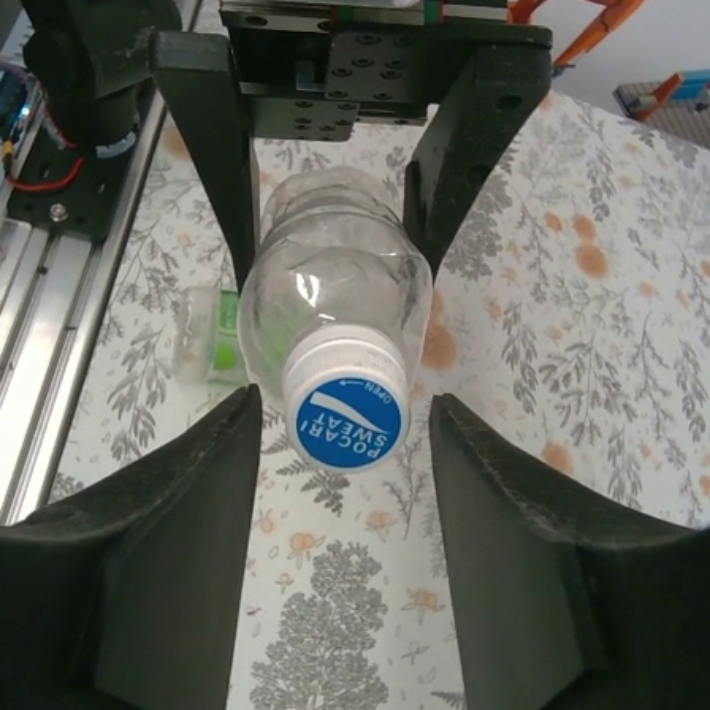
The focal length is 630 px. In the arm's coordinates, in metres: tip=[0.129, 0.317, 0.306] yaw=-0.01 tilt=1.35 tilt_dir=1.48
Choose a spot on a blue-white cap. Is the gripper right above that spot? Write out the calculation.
Blue-white cap: pixel (346, 409)
Going straight down, the gripper lands at: (344, 407)
Error right in the image ≈ -0.002 m
Error up in the image ≈ -0.003 m
Image right, in the arm's axes = (cos(yaw), sin(yaw)) = (cos(-0.01), sin(-0.01)) = (1.000, -0.010)
Image up, in the arm's axes = (-sin(yaw), cos(yaw)) = (0.010, 1.000)
Move = error right × image right + error up × image up = -0.002 × (1.000, -0.010) + (-0.003) × (0.010, 1.000) = (-0.002, -0.003) m
Goal = tip + move = (0.129, 0.317) + (-0.002, -0.003) = (0.127, 0.314) m
Distance to move = √((-0.002)² + (-0.003)²) = 0.004 m
Lined up (within 0.02 m)? 0.004 < 0.02, so yes
